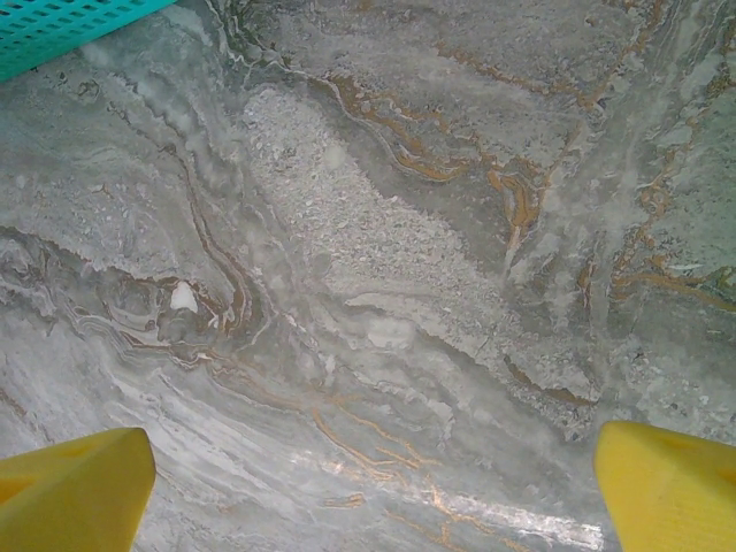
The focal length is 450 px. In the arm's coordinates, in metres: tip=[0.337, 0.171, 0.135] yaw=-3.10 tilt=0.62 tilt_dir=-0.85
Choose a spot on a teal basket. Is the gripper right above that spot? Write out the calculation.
Teal basket: at (39, 29)
Where the gripper would land: (480, 360)
Offset right in the picture ≈ -0.238 m
Offset up in the picture ≈ 0.187 m
Picture right, in the arm's axes = (cos(yaw), sin(yaw)) = (cos(-3.10), sin(-3.10)) = (-0.999, -0.042)
Picture up, in the arm's axes = (-sin(yaw), cos(yaw)) = (0.042, -0.999)
Move = offset right · picture right + offset up · picture up = -0.238 · (-0.999, -0.042) + 0.187 · (0.042, -0.999) = (0.246, -0.177) m
Target = tip + move = (0.337, 0.171) + (0.246, -0.177) = (0.583, -0.006) m
Length of the move = √(0.246² + (-0.177)²) = 0.303 m
Lined up (within 0.02 m)? 0.303 ≥ 0.02, so no
